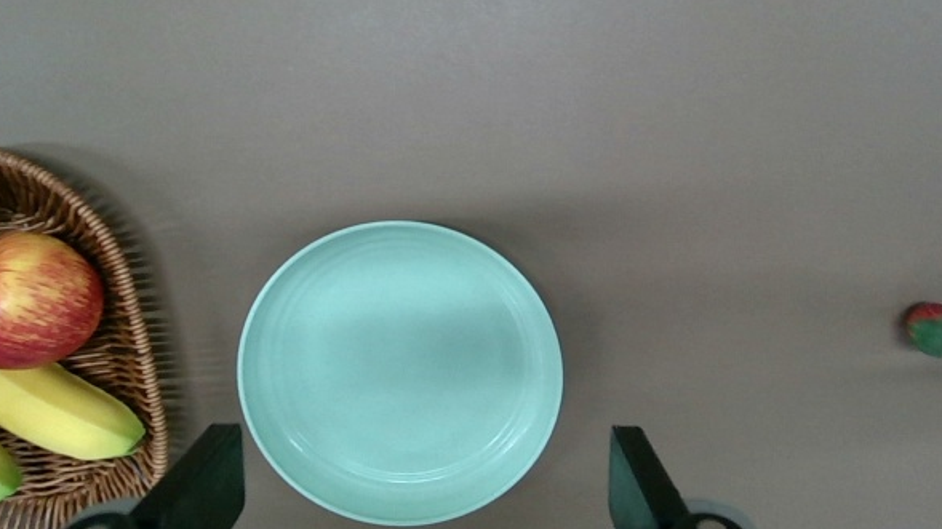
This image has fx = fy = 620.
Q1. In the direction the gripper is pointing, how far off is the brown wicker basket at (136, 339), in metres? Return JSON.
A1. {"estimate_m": 0.195}

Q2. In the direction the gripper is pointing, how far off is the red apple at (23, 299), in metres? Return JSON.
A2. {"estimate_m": 0.154}

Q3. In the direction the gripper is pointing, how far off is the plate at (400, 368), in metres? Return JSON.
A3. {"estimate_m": 0.229}

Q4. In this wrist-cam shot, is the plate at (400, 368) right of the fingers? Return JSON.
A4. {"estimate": false}

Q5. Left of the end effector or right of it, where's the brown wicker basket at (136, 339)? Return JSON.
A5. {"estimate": "left"}

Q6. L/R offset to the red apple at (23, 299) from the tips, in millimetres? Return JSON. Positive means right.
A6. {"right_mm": -220}

